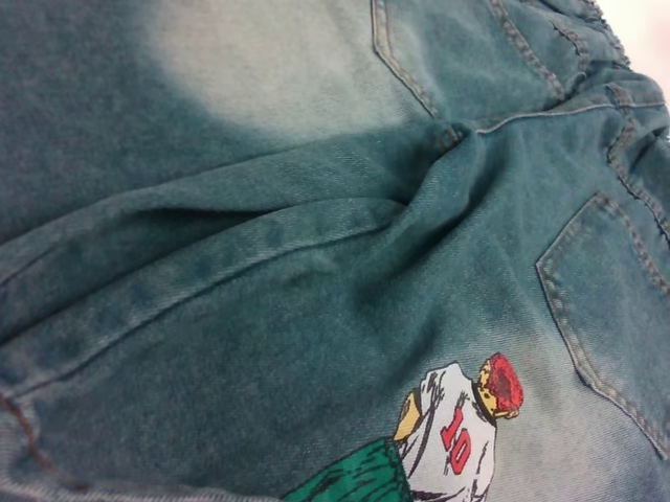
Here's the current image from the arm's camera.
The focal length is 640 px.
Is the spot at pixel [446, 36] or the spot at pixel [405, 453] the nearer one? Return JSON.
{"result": "spot at pixel [405, 453]"}
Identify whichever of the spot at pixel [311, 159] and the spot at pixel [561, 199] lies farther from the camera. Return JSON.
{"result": "spot at pixel [561, 199]"}
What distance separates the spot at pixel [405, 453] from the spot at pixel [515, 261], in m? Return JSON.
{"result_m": 0.13}
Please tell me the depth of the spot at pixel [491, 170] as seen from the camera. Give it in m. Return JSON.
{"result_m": 0.31}
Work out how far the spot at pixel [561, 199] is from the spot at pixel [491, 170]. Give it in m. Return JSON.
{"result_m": 0.07}
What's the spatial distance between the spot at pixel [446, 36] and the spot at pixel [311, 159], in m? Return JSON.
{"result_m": 0.16}
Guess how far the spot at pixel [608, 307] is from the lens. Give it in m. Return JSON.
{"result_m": 0.35}
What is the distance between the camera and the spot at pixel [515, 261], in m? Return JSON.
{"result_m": 0.31}
